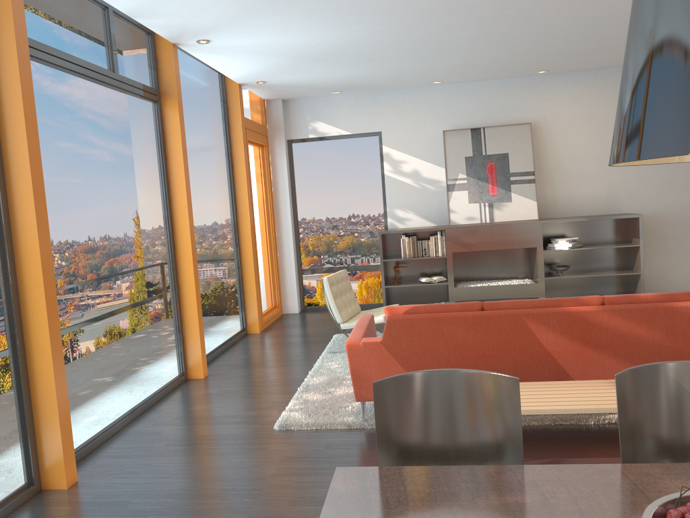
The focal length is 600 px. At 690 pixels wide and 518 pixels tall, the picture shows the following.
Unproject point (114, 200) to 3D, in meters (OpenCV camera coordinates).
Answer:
(-1.80, -0.42, 4.68)

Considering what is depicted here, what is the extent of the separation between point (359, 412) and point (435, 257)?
3960 mm

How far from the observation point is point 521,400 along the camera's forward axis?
3.46 metres

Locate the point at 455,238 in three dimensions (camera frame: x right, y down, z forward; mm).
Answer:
(1480, -205, 7978)

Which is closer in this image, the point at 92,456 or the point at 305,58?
the point at 92,456

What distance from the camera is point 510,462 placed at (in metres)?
1.95

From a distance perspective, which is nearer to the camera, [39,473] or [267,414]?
[39,473]

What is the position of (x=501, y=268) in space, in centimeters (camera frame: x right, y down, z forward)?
(208, 20, 794)

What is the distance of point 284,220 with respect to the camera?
8824 millimetres

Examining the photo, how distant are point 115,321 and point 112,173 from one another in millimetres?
1151

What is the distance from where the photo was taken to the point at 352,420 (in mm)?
4244

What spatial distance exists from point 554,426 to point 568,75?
585 cm

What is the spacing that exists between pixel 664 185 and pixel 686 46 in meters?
8.13

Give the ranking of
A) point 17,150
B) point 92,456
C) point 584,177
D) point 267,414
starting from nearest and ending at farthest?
1. point 17,150
2. point 92,456
3. point 267,414
4. point 584,177

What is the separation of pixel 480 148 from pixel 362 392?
5128mm

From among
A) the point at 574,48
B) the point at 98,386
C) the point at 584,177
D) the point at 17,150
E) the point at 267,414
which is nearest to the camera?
the point at 17,150

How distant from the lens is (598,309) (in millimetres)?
3776

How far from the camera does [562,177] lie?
837 centimetres

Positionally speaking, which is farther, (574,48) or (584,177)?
(584,177)

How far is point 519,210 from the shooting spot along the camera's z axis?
8156 millimetres

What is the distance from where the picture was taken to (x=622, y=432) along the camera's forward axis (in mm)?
1882

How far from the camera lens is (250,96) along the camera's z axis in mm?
8276

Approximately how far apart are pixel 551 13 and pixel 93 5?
12.8 feet
